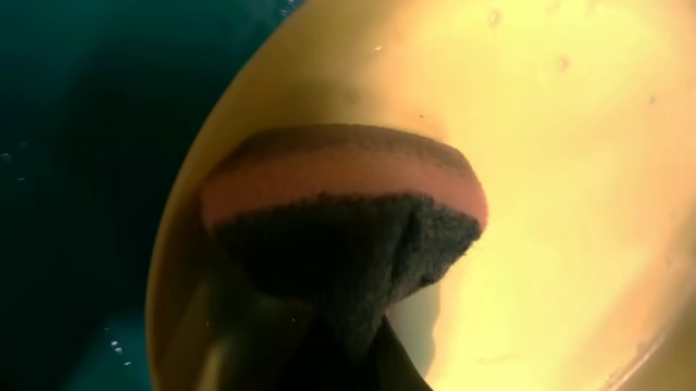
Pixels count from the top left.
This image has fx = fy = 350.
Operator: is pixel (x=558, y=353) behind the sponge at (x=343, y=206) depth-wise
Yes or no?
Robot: Yes.
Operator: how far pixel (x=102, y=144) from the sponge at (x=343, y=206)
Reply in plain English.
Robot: Between pixel (x=102, y=144) and the sponge at (x=343, y=206), the distance is 0.051 m.
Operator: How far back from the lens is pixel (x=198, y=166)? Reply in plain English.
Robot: Pixel (x=198, y=166) has a depth from the camera of 0.073 m.
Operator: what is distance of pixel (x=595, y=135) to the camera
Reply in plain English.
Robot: The estimated depth of pixel (x=595, y=135) from the camera is 0.092 m.
